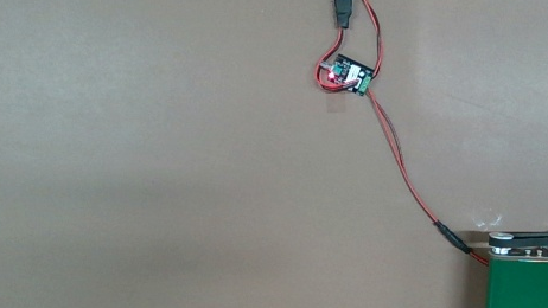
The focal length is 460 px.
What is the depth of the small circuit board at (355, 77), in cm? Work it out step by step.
Physical size ≈ 5.1 cm
Endpoints: (332, 65), (369, 84)
Size in the image = sqrt((369 - 332)^2 + (84 - 65)^2) = 42 px
Distance = focal length * physical size / size in the image = 460 * 5.1 / 42 = 55.9 cm
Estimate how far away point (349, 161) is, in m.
0.585
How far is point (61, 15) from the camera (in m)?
0.551
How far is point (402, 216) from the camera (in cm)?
59.6
